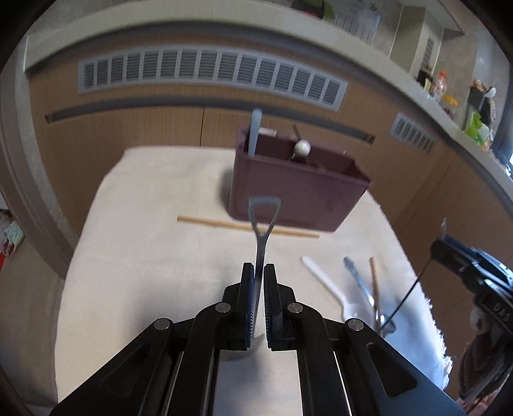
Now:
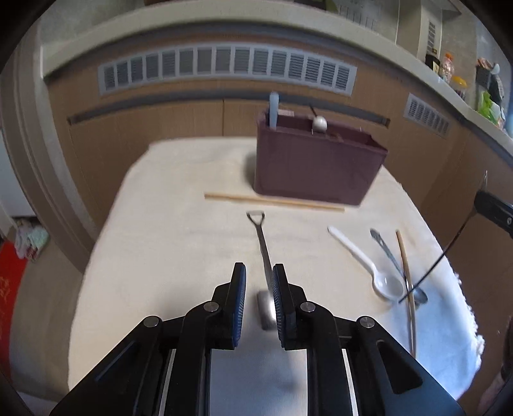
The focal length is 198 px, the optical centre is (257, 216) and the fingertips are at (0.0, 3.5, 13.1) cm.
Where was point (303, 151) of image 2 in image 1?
[281, 181]
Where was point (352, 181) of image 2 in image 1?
[330, 203]
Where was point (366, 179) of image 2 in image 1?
[345, 204]
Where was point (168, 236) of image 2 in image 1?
[141, 263]
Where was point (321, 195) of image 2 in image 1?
[296, 221]
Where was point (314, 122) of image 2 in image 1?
[296, 145]
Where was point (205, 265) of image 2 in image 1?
[178, 298]
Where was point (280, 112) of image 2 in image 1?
[261, 132]
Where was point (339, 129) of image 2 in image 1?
[322, 153]
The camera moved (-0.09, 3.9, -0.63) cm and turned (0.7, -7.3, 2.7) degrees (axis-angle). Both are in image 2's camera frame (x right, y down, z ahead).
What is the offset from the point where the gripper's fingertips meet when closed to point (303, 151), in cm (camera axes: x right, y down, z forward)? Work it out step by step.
Match in image 1: (281, 181)
Lens distortion: too large to triangulate
Depth by eye ≈ 22.6 cm
Right of the camera ≈ 5.6 cm
Down from the camera ≈ -7.9 cm
From the fingertips = (right, down, depth) - fingertips = (5.6, -7.9, 22.6) - (0.0, 3.5, 13.1) = (5.6, -11.4, 9.5) cm
Between the fingers? no
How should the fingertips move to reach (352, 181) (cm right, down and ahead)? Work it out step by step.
Match in image 1: (330, 203)
Lens distortion: too large to triangulate
Depth by eye ≈ 25.5 cm
Right of the camera ≈ 13.7 cm
Down from the camera ≈ -5.0 cm
From the fingertips = (right, down, depth) - fingertips = (13.7, -5.0, 25.5) - (0.0, 3.5, 13.1) = (13.7, -8.5, 12.4) cm
Between the fingers? no
